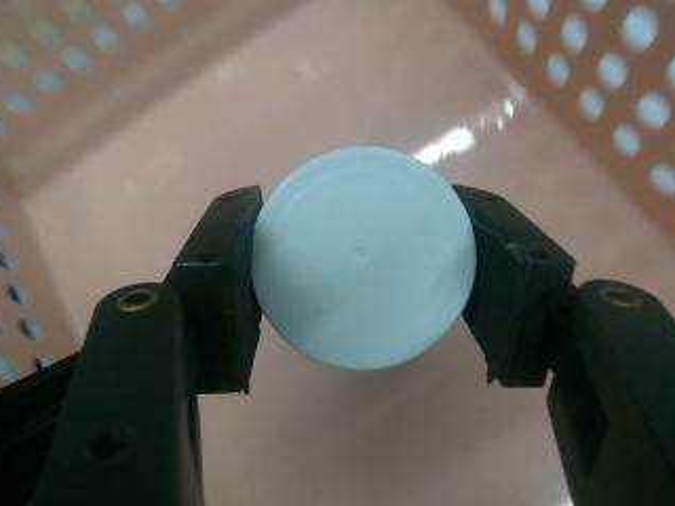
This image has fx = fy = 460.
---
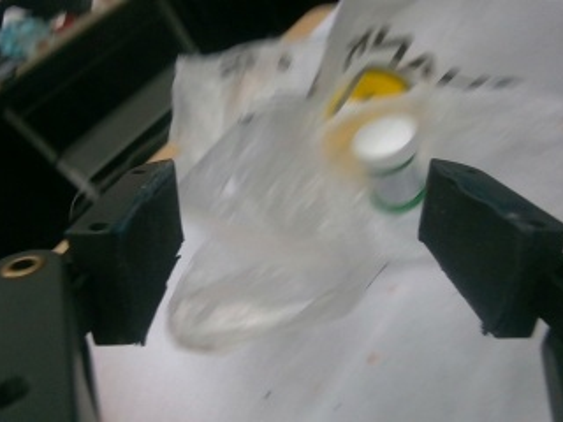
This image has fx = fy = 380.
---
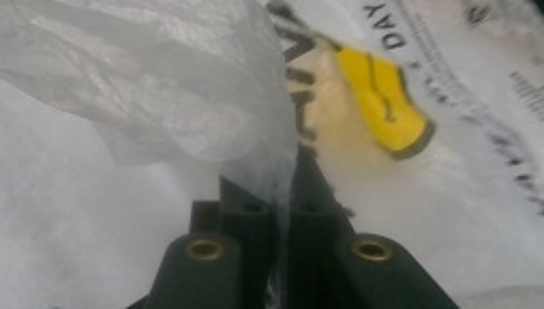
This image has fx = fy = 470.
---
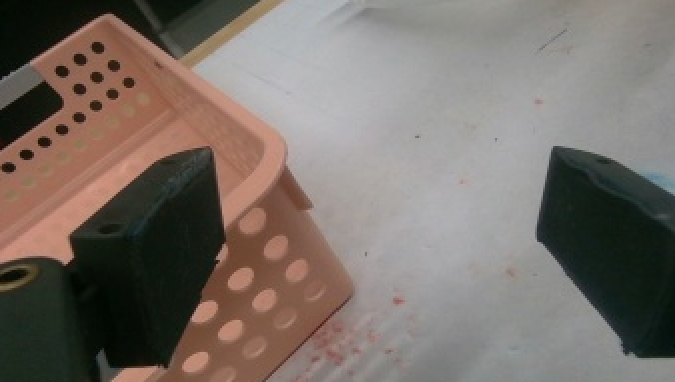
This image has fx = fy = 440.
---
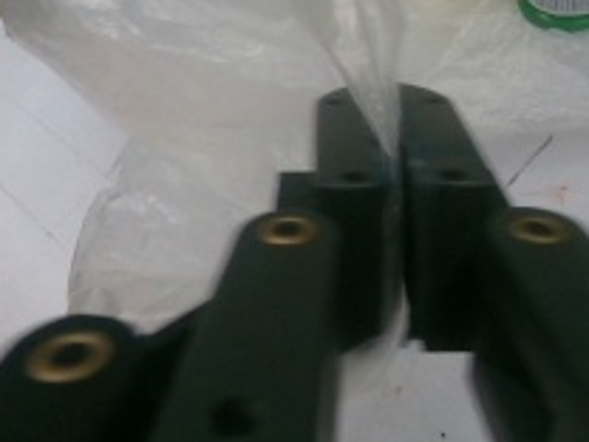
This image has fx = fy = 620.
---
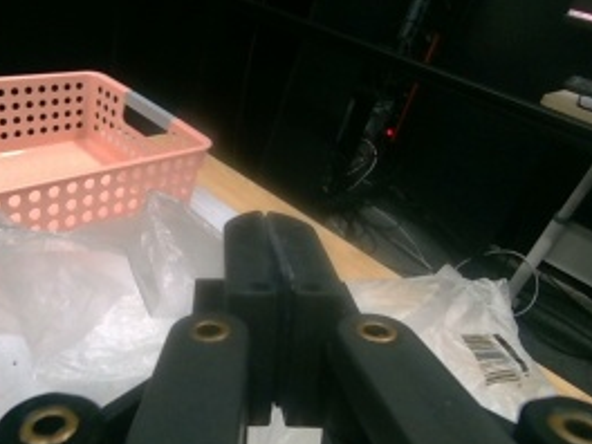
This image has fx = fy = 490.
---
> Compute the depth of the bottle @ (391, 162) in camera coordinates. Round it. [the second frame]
24 cm
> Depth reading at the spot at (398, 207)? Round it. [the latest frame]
206 cm
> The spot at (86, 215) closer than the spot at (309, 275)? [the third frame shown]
No
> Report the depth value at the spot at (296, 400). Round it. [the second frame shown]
21 cm
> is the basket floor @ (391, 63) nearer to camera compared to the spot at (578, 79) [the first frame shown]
No
